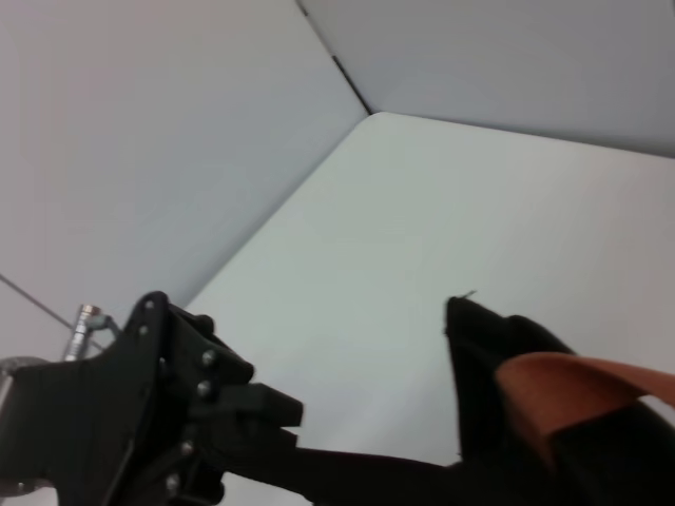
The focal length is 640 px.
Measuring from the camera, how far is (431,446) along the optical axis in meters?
0.416

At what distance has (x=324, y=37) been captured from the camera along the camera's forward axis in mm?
699

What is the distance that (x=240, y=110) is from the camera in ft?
2.239

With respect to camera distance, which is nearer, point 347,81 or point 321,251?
point 321,251

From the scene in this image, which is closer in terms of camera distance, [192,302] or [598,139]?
[598,139]

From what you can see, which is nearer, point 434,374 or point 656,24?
point 656,24

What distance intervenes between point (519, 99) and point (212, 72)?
0.307 metres

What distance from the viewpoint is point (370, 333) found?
515 millimetres

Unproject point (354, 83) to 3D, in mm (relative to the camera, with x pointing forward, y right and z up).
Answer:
(732, 12, 196)

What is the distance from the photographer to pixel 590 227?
1.530 feet

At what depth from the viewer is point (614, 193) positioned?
0.475 metres

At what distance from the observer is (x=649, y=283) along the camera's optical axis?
41.2 cm

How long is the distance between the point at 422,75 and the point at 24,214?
0.398 meters

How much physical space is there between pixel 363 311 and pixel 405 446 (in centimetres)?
13.8

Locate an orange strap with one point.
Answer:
(570,385)

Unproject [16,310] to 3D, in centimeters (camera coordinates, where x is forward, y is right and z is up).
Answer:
(61.9, -31.5, -5.4)

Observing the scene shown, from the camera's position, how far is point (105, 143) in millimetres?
618

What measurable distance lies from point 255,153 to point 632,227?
40.7 cm
